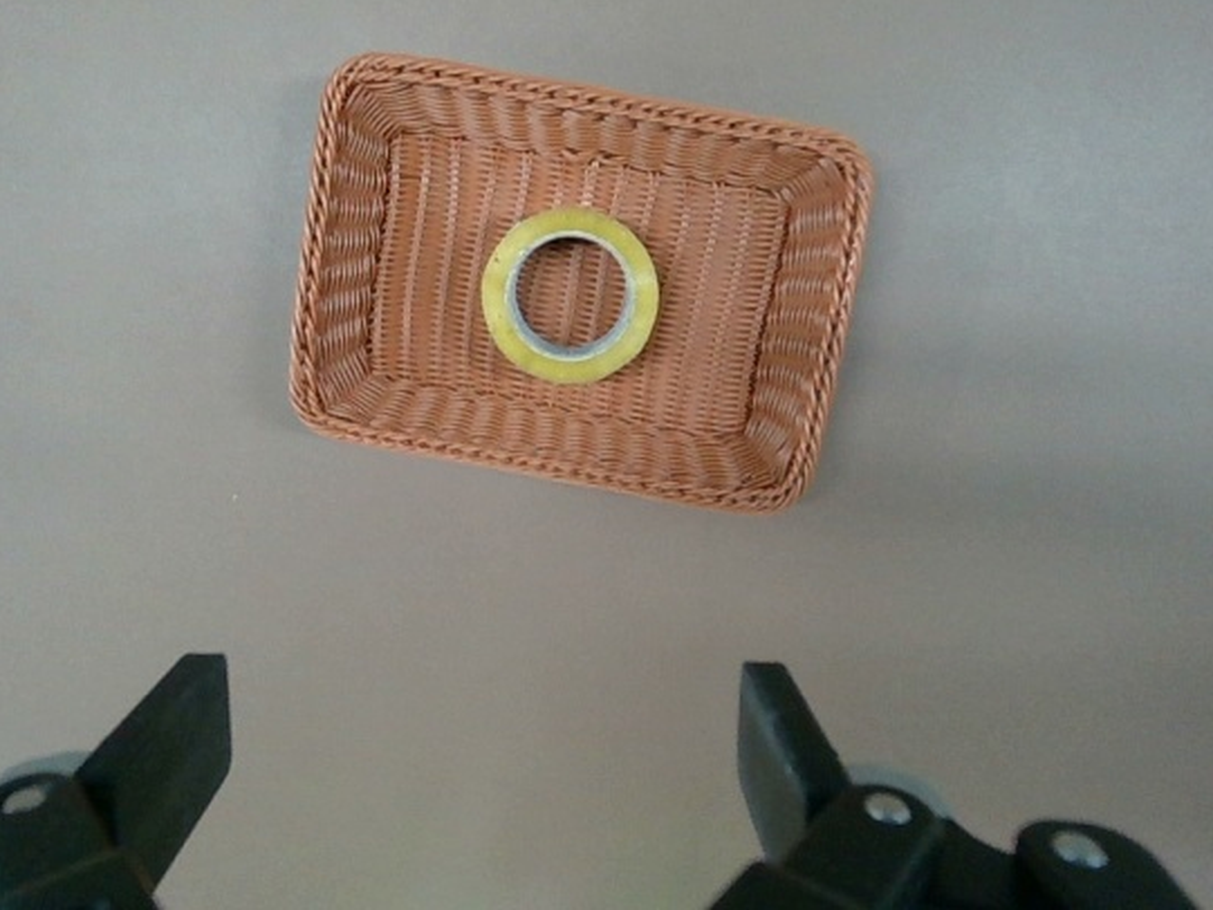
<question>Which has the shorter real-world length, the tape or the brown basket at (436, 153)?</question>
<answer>the tape</answer>
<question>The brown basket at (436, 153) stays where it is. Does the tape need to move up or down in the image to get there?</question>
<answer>up</answer>
